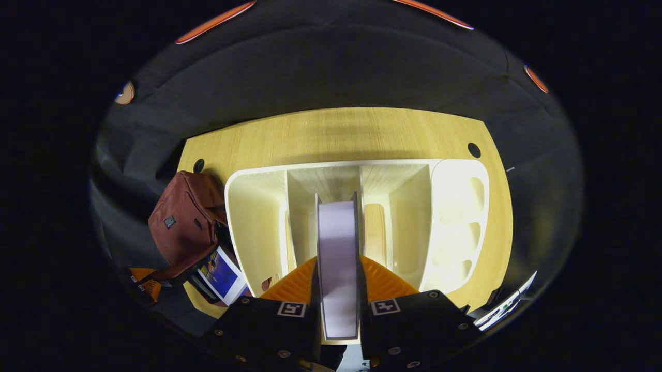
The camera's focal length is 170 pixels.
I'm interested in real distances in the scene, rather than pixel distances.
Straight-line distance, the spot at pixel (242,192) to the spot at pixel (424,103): 46.5 centimetres.
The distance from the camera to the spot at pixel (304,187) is 23.6 centimetres.
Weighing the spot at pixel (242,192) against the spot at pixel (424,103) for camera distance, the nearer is the spot at pixel (242,192).
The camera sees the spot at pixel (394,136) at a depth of 37.8 centimetres.
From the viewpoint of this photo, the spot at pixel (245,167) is 38.3 centimetres away.
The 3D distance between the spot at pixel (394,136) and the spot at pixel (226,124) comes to 48.4 centimetres.
